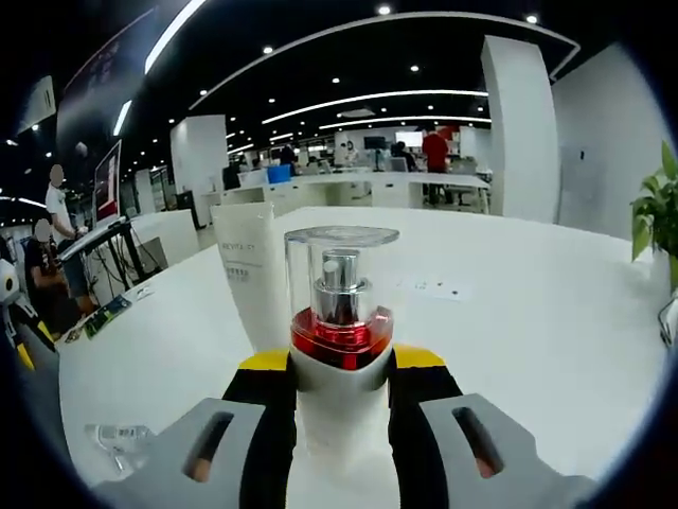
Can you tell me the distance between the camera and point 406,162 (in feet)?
12.953

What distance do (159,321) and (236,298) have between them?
31.5 cm

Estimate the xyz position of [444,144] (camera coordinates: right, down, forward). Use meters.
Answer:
(1.919, -1.963, 3.522)

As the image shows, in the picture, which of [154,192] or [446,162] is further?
[154,192]

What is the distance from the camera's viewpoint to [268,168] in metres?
2.967

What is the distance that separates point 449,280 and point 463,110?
6506 mm

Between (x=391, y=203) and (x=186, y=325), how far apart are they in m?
2.137

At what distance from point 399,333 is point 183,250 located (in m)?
2.159

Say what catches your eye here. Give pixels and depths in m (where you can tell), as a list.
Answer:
- white upright tube (254, 270): 0.135 m
- clear-capped red-collared pump bottle (341, 318)

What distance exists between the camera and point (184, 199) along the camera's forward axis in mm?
3843

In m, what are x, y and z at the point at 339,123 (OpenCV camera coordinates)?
(-0.042, -3.311, 5.199)

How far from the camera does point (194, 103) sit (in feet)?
9.926

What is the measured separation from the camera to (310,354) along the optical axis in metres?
0.080

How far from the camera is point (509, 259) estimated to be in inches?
16.02

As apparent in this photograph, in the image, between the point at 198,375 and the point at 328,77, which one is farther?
the point at 328,77

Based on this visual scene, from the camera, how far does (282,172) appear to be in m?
3.020

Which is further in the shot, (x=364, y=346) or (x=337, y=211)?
(x=337, y=211)

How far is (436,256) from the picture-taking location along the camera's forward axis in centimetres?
46.2
